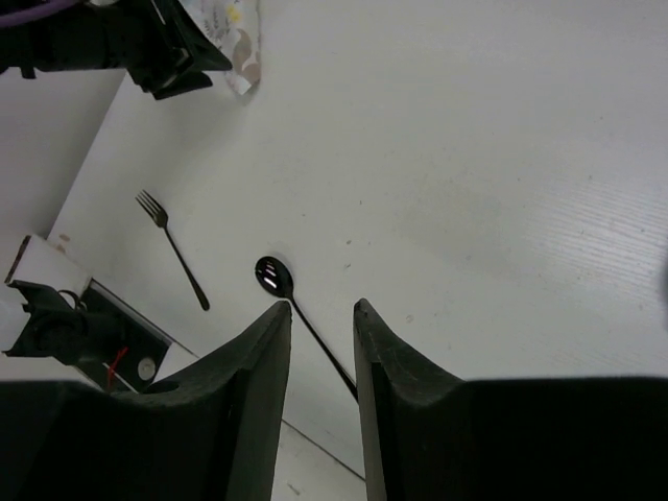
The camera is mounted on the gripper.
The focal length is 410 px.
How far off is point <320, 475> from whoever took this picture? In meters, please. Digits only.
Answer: 0.416
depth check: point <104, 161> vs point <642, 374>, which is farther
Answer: point <104, 161>
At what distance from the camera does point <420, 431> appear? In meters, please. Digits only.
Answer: 0.044
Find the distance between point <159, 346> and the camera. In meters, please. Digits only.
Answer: 0.541
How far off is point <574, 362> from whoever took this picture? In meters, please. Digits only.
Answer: 0.348
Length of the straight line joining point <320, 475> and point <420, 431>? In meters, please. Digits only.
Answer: 0.425
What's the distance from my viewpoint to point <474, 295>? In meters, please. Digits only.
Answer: 0.392
